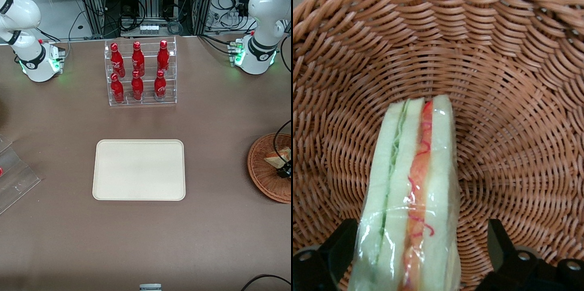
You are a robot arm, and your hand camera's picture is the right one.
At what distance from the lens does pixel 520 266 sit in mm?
98

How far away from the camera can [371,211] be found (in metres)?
0.13

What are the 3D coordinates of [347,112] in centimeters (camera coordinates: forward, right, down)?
(19.8, -7.6, -2.8)

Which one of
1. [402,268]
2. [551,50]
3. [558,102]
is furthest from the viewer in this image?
[558,102]

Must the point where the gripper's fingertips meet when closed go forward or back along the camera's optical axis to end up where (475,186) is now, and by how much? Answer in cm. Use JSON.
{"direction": "forward", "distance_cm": 3.2}

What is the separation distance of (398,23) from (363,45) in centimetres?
3.1

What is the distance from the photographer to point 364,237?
127mm

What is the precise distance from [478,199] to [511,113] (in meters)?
0.08

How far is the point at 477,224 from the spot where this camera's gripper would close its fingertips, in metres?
0.06

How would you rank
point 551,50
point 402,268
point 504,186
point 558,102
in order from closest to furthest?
1. point 402,268
2. point 551,50
3. point 558,102
4. point 504,186

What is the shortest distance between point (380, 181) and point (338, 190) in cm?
10.3

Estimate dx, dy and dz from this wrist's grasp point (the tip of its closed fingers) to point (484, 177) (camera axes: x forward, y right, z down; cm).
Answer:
(2.9, 4.7, -2.9)

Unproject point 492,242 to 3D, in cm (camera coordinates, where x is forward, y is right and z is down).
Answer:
(13.2, 3.1, 5.5)

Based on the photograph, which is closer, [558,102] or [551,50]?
[551,50]

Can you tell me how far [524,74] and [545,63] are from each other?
1.8 centimetres

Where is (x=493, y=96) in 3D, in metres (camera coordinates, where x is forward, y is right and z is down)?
(0.174, 0.041, -0.036)

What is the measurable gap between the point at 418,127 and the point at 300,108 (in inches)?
3.97

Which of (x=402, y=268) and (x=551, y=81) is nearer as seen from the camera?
(x=402, y=268)

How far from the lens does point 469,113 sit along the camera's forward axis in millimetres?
181

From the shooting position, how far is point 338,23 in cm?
14.8

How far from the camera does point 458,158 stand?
0.623ft

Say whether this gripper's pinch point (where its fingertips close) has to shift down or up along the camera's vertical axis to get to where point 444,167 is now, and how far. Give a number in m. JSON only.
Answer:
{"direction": "up", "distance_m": 0.042}

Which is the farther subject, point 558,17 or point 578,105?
point 578,105

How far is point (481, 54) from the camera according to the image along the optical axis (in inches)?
6.57

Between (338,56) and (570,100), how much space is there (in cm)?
16.4

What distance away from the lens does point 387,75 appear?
0.18 meters

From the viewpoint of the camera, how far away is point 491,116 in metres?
0.18
